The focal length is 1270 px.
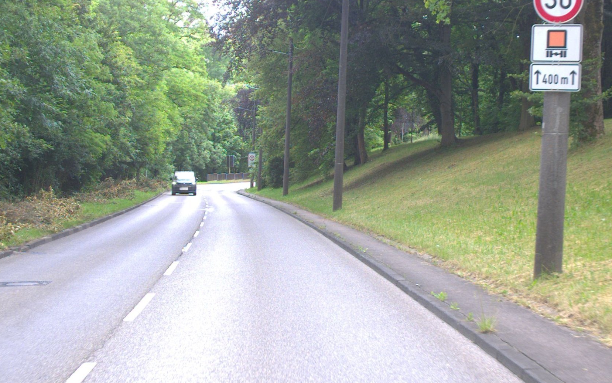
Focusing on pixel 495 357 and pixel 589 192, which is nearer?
pixel 495 357

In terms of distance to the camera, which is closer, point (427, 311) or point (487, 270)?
point (427, 311)

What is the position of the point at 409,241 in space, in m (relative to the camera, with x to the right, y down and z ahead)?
(2.21, 1.06, 26.99)

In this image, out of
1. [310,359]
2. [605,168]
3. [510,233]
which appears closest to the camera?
[310,359]

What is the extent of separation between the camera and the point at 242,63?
60.8m

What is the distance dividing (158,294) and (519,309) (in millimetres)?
4753

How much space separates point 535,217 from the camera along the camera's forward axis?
24.6 metres

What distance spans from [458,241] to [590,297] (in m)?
9.31

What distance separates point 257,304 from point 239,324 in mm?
2109

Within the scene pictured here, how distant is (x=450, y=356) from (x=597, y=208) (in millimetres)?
13164

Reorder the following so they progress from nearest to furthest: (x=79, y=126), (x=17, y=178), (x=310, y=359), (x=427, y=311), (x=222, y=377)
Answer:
(x=222, y=377)
(x=310, y=359)
(x=427, y=311)
(x=17, y=178)
(x=79, y=126)

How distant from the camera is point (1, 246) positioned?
2331 centimetres

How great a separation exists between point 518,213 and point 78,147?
94.0 feet

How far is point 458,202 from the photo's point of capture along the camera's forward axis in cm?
3521

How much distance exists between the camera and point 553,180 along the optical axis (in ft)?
102

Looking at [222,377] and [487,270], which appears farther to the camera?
[487,270]

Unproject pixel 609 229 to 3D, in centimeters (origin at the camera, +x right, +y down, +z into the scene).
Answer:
(472, 58, 1971)

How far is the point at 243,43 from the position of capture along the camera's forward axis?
6172 centimetres

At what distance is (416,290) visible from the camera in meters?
16.3

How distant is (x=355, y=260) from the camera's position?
22.9 m

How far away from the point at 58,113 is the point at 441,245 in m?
25.0

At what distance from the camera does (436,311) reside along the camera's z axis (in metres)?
14.2

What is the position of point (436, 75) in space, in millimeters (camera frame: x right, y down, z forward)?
(6417, -5699, 62555)
